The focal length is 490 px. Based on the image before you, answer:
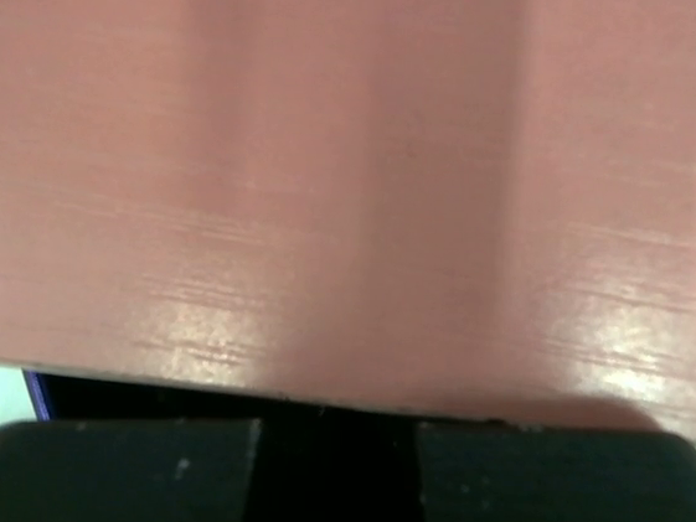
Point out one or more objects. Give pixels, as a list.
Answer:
- pink board (365, 161)

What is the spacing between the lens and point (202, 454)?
0.033 m

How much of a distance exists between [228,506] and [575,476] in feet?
0.077

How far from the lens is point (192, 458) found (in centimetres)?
3.3

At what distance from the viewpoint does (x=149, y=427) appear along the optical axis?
3.4 cm

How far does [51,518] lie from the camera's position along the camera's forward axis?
0.031 m

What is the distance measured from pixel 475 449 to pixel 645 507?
1.1 centimetres

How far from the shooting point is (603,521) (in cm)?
2.9

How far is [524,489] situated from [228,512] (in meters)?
0.020

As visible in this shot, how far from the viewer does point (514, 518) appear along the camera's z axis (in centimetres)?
3.0

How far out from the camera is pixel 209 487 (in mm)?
32

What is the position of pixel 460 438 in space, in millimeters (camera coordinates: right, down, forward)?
(8, 13, 34)

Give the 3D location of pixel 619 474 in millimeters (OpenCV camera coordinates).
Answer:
(18, 14, 31)

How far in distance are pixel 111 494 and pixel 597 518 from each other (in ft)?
0.103

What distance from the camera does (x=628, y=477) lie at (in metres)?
0.031
